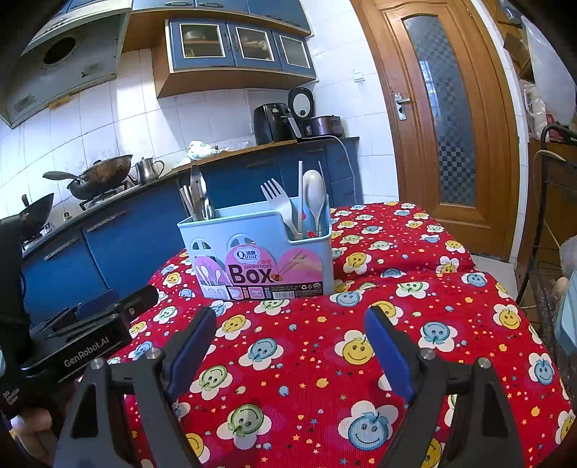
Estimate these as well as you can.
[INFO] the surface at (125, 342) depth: 95mm.
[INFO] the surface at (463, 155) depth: 909mm.
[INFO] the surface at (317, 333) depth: 197mm.
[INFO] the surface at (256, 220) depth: 229mm.
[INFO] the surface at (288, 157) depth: 1003mm.
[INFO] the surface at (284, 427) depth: 118mm.
